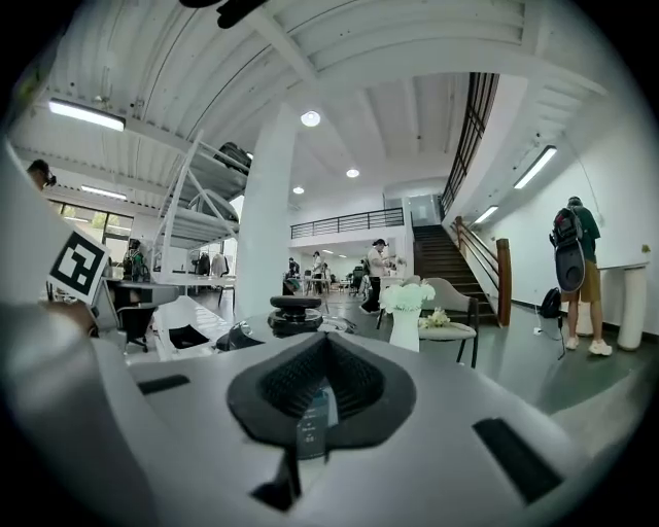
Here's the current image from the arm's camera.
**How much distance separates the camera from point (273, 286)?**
0.99 meters

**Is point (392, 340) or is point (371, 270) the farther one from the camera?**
Point (371, 270)

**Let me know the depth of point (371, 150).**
5.52 meters

